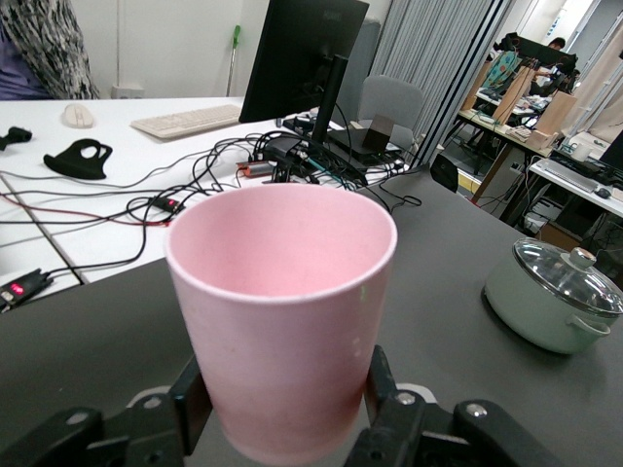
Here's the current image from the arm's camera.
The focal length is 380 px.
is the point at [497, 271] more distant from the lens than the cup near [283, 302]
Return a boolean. True
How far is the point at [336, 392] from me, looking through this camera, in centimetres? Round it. Roughly 12 cm.
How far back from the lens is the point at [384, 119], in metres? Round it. Estimated at 1.43 m.
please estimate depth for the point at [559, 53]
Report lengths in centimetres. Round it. Depth: 236 cm.
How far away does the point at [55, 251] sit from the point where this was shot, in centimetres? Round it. About 62 cm from the camera.
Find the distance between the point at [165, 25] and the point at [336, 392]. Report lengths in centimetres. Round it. Close to 257 cm.
